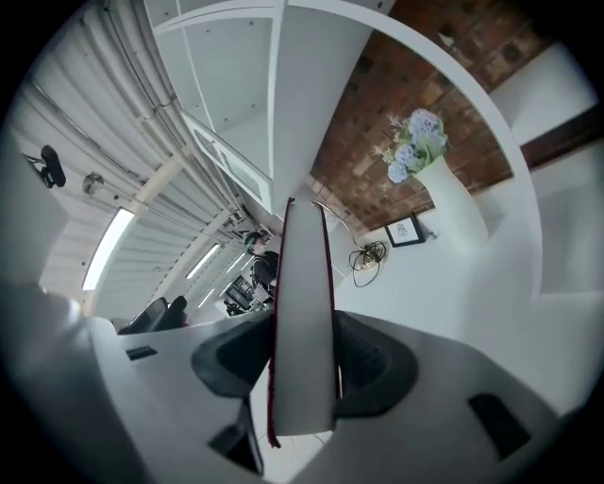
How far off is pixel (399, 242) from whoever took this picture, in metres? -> approximately 0.510 m
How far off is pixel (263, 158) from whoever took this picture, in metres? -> approximately 0.430 m
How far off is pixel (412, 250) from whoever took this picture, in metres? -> approximately 0.438 m
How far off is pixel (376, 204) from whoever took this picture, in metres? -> approximately 0.615 m
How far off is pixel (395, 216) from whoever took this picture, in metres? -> approximately 0.581 m
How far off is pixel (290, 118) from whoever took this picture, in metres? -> approximately 0.242 m
